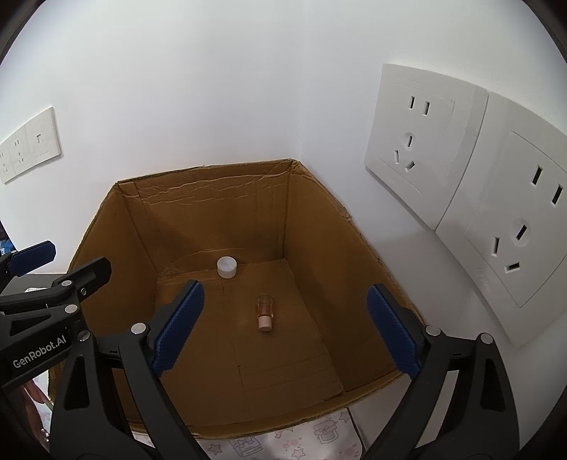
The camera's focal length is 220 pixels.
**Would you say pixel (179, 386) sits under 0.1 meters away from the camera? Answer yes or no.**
No.

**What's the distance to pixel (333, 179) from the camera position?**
0.236 meters.

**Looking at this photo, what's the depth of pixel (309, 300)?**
0.332 meters.

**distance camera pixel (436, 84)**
0.080 meters.

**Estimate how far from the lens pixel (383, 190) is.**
0.155 meters.

